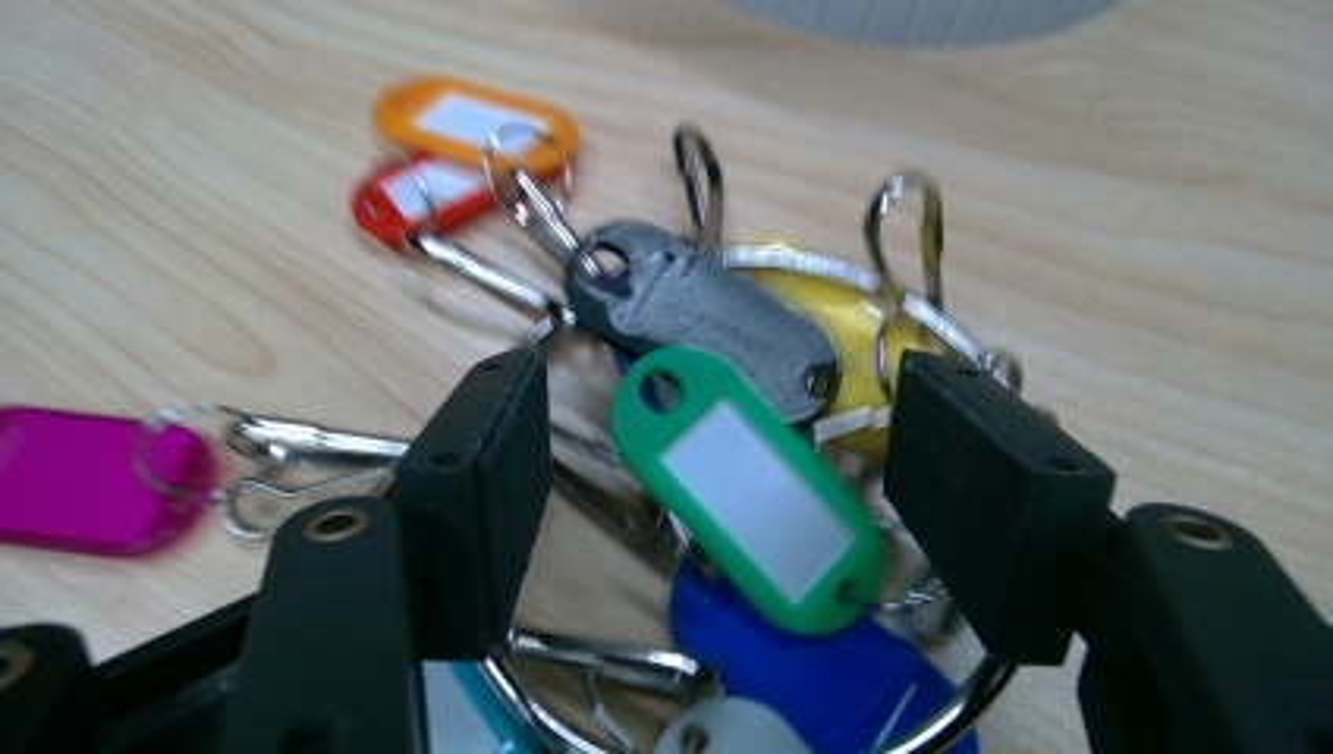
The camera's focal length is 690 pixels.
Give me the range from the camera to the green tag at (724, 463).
9.7 cm.
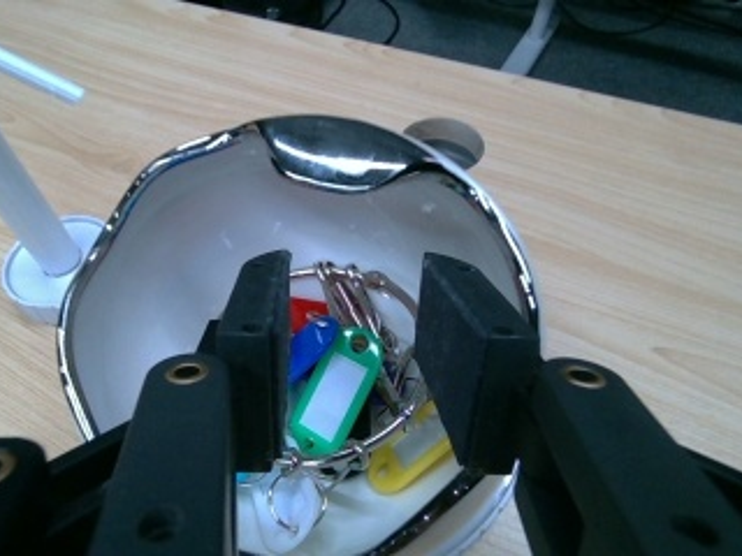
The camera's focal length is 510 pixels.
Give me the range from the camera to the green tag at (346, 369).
17.6 cm.
